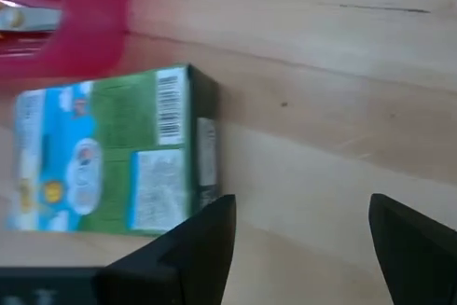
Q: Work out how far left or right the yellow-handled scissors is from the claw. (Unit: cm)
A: Roughly 19.7 cm to the left for the yellow-handled scissors.
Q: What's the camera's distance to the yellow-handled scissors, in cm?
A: Approximately 20.7 cm.
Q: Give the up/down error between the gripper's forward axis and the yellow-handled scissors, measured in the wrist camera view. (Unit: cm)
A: Nudge it 7.2 cm up.
